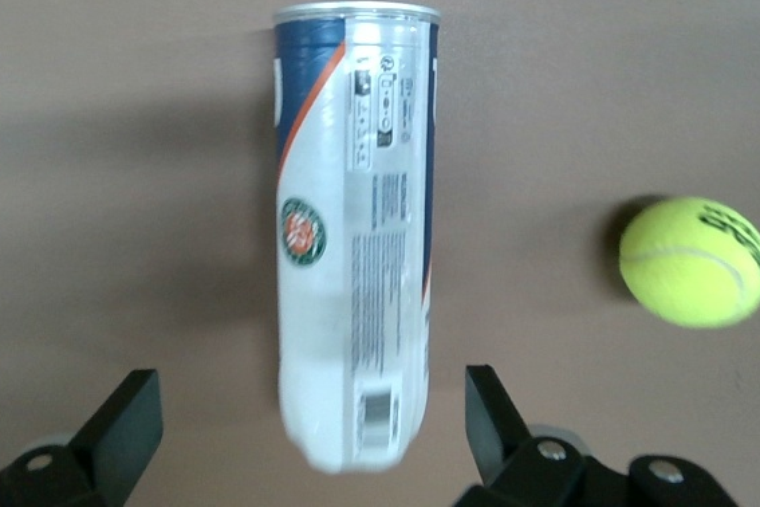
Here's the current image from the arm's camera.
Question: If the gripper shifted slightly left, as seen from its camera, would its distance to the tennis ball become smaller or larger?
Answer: larger

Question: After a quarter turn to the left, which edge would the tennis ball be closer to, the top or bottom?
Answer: top

